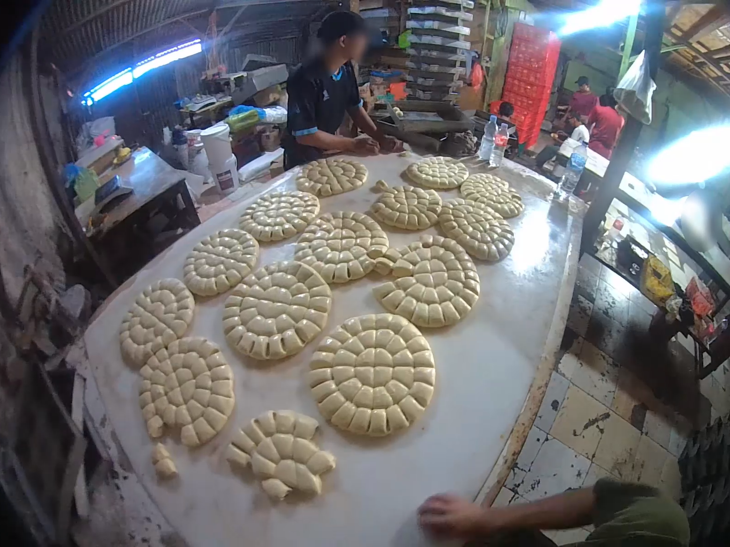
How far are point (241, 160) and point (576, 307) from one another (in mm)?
3534

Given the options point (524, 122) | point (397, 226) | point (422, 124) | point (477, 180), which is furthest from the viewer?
point (524, 122)

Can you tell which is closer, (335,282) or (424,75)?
(335,282)

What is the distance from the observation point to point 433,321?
2.075ft

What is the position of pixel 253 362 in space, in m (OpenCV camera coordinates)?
(-0.244, 0.191, 0.564)

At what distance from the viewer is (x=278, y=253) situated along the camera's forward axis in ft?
2.59

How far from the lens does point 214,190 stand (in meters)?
2.62

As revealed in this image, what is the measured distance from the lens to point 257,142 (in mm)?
2927

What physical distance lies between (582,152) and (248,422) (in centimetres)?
160.5

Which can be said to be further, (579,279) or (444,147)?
(579,279)

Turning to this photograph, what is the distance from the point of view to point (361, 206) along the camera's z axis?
95.5 centimetres

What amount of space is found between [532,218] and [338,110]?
0.95 metres

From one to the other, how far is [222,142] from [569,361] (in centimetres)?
346.8

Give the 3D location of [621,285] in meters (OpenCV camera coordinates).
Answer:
(2.384, 0.106, 1.841)

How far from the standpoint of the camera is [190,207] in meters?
1.55

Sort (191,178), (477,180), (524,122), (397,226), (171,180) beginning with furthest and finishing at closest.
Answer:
(524,122) → (191,178) → (171,180) → (477,180) → (397,226)

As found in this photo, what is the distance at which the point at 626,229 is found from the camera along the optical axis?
2020 millimetres

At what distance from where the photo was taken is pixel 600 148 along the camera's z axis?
6.141ft

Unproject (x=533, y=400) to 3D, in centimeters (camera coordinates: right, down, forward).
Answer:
(37.1, 28.5, 50.6)

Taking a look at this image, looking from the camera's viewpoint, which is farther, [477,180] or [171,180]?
[171,180]

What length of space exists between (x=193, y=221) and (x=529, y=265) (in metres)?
1.87

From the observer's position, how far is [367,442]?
459 mm

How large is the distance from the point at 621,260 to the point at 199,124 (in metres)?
5.12
